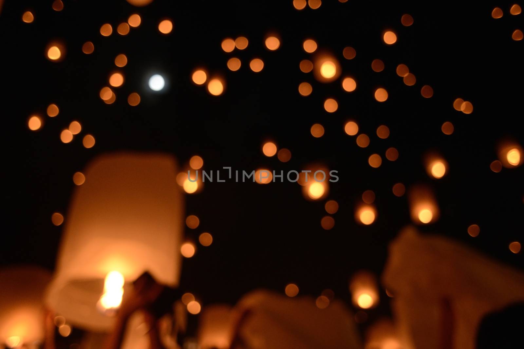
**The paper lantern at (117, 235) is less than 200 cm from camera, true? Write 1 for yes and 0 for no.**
0

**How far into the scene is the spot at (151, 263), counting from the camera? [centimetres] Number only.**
363

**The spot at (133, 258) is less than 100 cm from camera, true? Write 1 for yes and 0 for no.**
0

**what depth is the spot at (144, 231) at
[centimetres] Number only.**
364

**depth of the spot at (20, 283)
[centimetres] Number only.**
405

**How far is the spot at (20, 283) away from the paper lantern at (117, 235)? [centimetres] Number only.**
86

